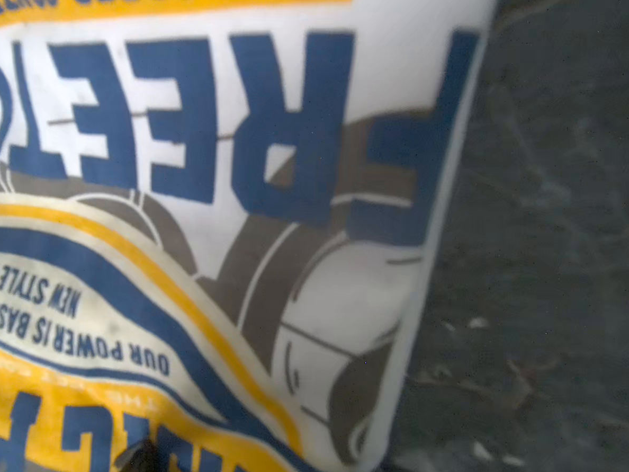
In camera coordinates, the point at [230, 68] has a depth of six centimetres.
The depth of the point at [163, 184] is seven centimetres.
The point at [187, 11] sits six centimetres from the camera.
